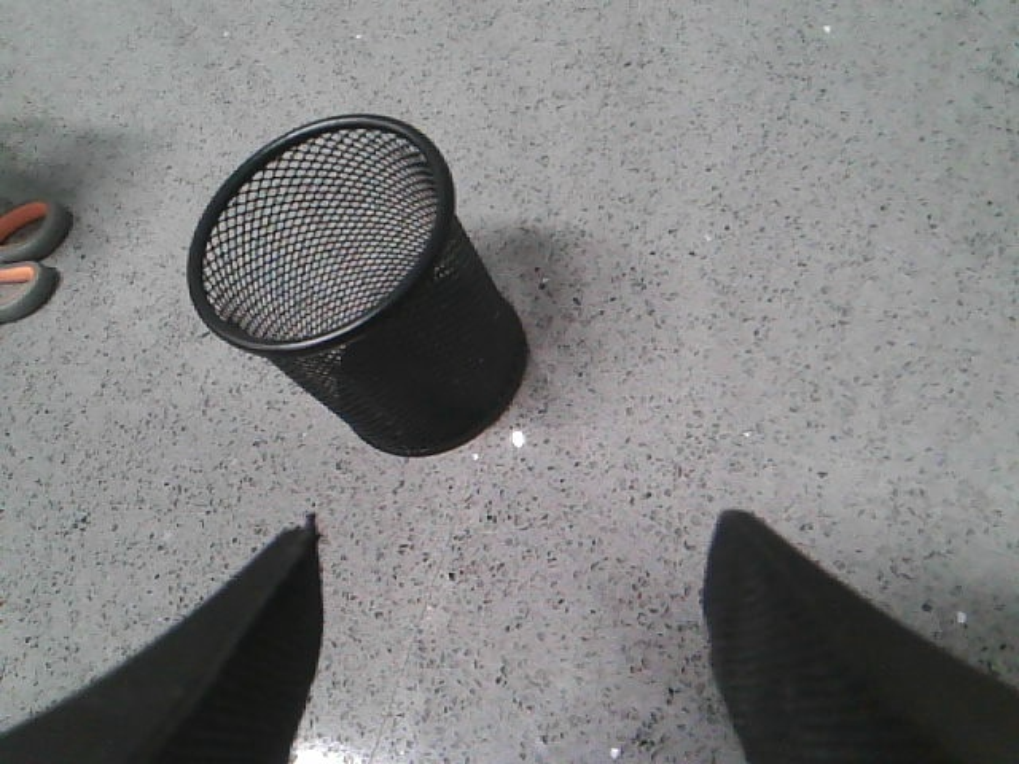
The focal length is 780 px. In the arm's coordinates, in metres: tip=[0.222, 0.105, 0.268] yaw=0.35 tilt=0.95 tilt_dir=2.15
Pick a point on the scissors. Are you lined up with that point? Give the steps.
Scissors: at (34, 229)
Spot straight below the gripper: (670, 712)
Error right in the picture: about -0.310 m
Error up in the picture: about 0.263 m
Picture right, in the arm's axes = (cos(yaw), sin(yaw)) = (cos(0.35), sin(0.35)) = (0.939, 0.343)
Picture up, in the arm's axes = (-sin(yaw), cos(yaw)) = (-0.343, 0.939)
Move = error right * picture right + error up * picture up = -0.310 * (0.939, 0.343) + 0.263 * (-0.343, 0.939) = (-0.381, 0.141) m
Goal = tip + move = (0.222, 0.105) + (-0.381, 0.141) = (-0.159, 0.246) m
Distance to move = sqrt((-0.381)^2 + 0.141^2) = 0.406 m
Lined up (within 0.02 m)? 0.406 >= 0.02, so no
